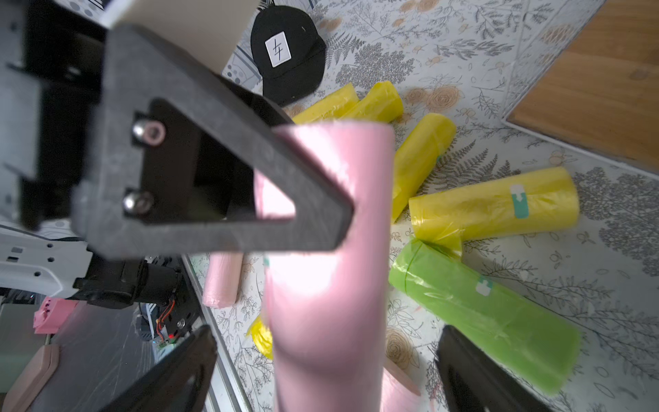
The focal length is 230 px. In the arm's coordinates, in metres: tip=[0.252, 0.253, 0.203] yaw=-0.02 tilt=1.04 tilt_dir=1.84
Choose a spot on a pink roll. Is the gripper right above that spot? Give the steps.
Pink roll: pixel (327, 286)
Where the gripper would land: (327, 337)
Gap right in the image ≈ 0.014 m
Gap up in the image ≈ 0.013 m
Image right, in the arm's axes = (cos(yaw), sin(yaw)) = (cos(-0.02), sin(-0.02)) = (1.000, -0.020)
Image up, in the arm's axes = (-sin(yaw), cos(yaw)) = (0.020, 1.000)
Move = gap right · image right + gap up · image up = 0.014 · (1.000, -0.020) + 0.013 · (0.020, 1.000) = (0.014, 0.013) m
Goal = tip + move = (0.252, 0.253) + (0.014, 0.013) = (0.266, 0.266) m
Length of the move = √(0.014² + 0.013²) = 0.019 m
Lined up (within 0.02 m)? 0.019 < 0.02, so yes
